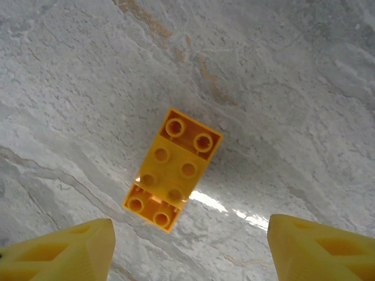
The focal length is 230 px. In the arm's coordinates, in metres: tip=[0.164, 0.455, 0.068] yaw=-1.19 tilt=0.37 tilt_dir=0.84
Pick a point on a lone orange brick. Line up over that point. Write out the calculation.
Lone orange brick: pixel (173, 170)
Going straight down, the gripper lands at: (203, 189)
Error right in the image ≈ -0.014 m
Error up in the image ≈ 0.017 m
Image right, in the arm's axes = (cos(yaw), sin(yaw)) = (cos(-1.19), sin(-1.19)) = (0.372, -0.928)
Image up, in the arm's axes = (-sin(yaw), cos(yaw)) = (0.928, 0.372)
Move = error right × image right + error up × image up = -0.014 × (0.372, -0.928) + 0.017 × (0.928, 0.372) = (0.011, 0.019) m
New position = tip + move = (0.164, 0.455) + (0.011, 0.019) = (0.175, 0.474) m
Length of the move = √(0.011² + 0.019²) = 0.022 m
Lined up before moving (within 0.02 m)? 0.022 ≥ 0.02, so no
